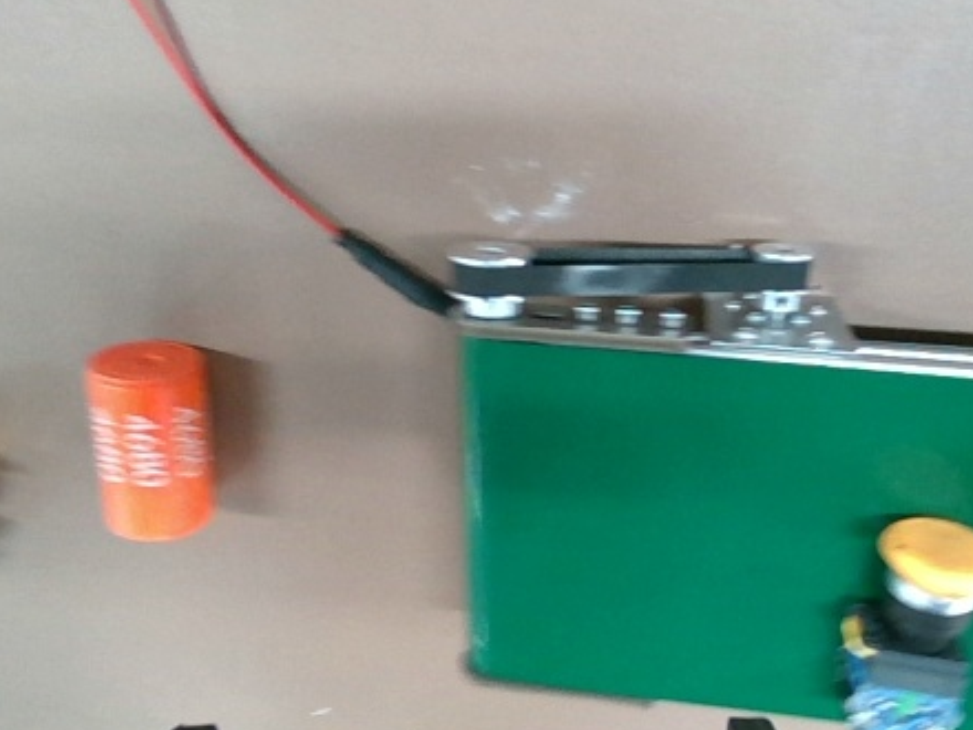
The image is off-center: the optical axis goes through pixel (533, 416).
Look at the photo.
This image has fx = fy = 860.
Prompt: pos of the orange cylinder relative to cam, x right, y down, z forward, in mm
Response: [-161, 3, 361]

Prompt: Suppose the camera sits at the origin with axes x right, y down, z forward. Where, in mm, is the yellow-capped button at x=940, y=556?
Response: [135, 46, 282]

